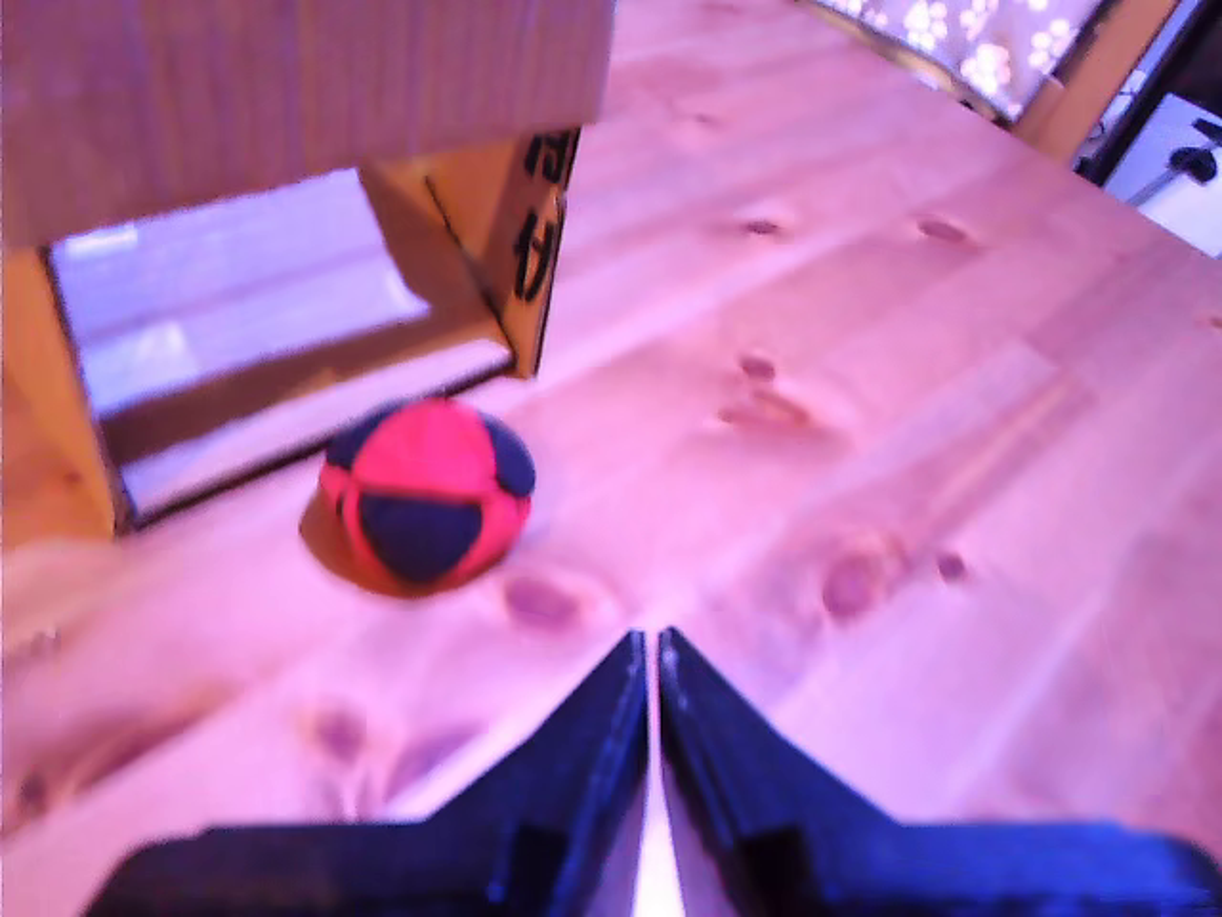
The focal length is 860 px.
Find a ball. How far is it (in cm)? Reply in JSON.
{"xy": [426, 482], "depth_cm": 24.6}
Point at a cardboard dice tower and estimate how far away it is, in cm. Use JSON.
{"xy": [287, 209], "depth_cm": 29.1}
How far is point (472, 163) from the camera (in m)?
0.302
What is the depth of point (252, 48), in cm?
17.8
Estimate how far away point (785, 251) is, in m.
0.422
